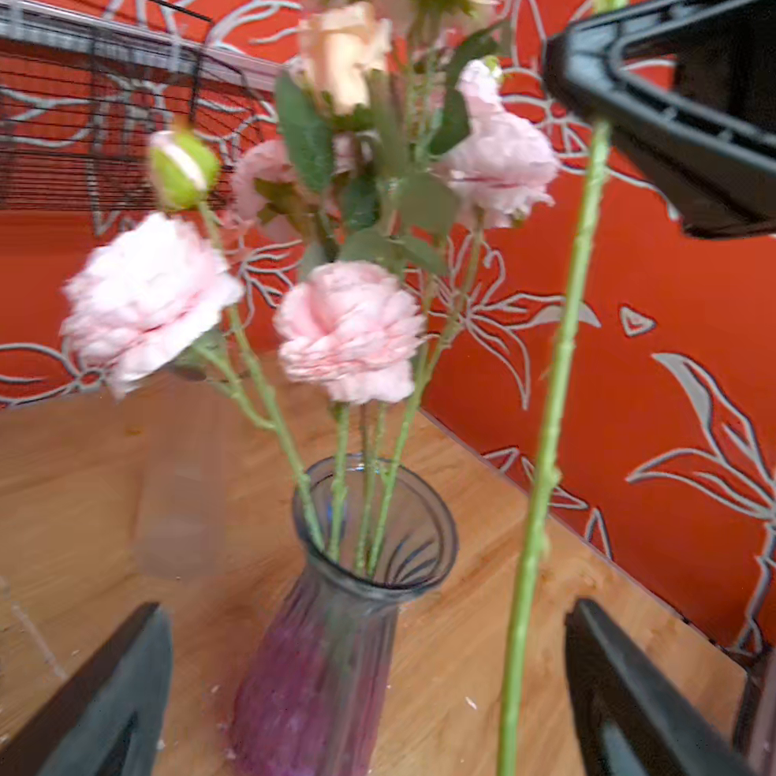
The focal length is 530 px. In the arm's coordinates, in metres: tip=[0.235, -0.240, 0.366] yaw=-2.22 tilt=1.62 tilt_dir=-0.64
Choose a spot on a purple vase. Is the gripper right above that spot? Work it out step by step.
Purple vase: at (312, 692)
Going straight down, the gripper lands: below the picture
Offset right in the picture: about 0.035 m
Offset up in the picture: about 0.149 m
Picture right, in the arm's axes = (cos(yaw), sin(yaw)) = (cos(-2.22), sin(-2.22)) = (-0.605, -0.797)
Picture up, in the arm's axes = (-sin(yaw), cos(yaw)) = (0.797, -0.605)
Move = offset right * picture right + offset up * picture up = 0.035 * (-0.605, -0.797) + 0.149 * (0.797, -0.605) = (0.098, -0.118) m
New position = tip + move = (0.235, -0.240) + (0.098, -0.118) = (0.333, -0.358) m
Length of the move = sqrt(0.098^2 + (-0.118)^2) = 0.153 m
Lined up (within 0.02 m)? 0.153 >= 0.02, so no
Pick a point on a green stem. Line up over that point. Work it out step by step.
Green stem: at (307, 501)
Going straight down, the gripper lands: below the picture
Offset right in the picture: about 0.004 m
Offset up in the picture: about 0.169 m
Picture right, in the arm's axes = (cos(yaw), sin(yaw)) = (cos(-2.22), sin(-2.22)) = (-0.605, -0.797)
Picture up, in the arm's axes = (-sin(yaw), cos(yaw)) = (0.797, -0.605)
Move = offset right * picture right + offset up * picture up = 0.004 * (-0.605, -0.797) + 0.169 * (0.797, -0.605) = (0.132, -0.105) m
New position = tip + move = (0.235, -0.240) + (0.132, -0.105) = (0.367, -0.345) m
Length of the move = sqrt(0.132^2 + (-0.105)^2) = 0.169 m
Lined up before the move (within 0.02 m)? 0.169 >= 0.02, so no
